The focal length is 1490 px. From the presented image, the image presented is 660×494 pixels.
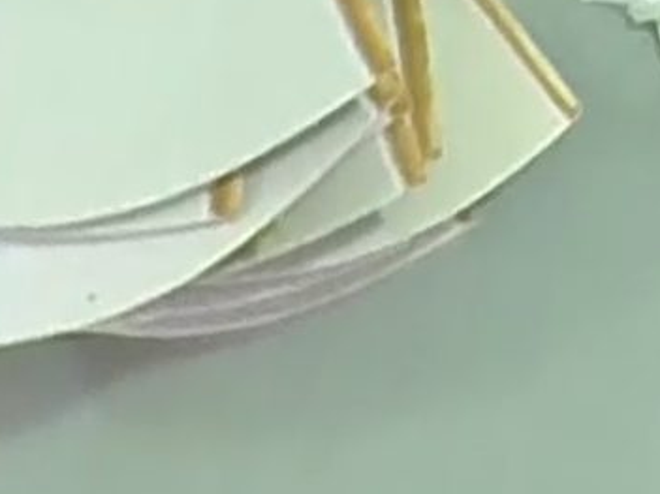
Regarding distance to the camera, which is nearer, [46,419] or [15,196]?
[15,196]

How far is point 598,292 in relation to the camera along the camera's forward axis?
0.266 meters

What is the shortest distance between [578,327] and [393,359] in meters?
0.033

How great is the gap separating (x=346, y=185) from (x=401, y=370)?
40 millimetres

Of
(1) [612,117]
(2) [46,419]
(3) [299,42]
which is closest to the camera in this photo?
(3) [299,42]

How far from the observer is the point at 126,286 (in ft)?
0.741

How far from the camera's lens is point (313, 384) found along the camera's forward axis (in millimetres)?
258

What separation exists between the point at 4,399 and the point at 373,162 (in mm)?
75

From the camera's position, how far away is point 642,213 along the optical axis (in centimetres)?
27.2

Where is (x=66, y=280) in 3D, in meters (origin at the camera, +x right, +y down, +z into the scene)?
(-0.040, 0.005, 0.228)

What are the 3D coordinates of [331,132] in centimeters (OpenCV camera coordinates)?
(0.0, -1.7, 22.6)

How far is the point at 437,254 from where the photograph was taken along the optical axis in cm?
26.6

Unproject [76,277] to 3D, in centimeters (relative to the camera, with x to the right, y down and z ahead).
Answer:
(-3.9, 0.5, 22.7)

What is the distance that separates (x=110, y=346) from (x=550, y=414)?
0.077 m

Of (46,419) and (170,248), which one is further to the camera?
(46,419)

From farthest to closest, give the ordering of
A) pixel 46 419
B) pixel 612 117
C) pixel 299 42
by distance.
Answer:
pixel 612 117
pixel 46 419
pixel 299 42

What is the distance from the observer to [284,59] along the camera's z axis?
0.726 ft

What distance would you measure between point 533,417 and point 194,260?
2.75 inches

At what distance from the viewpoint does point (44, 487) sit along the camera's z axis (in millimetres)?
249

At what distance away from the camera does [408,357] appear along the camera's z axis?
0.854ft

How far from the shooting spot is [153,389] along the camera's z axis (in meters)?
0.256
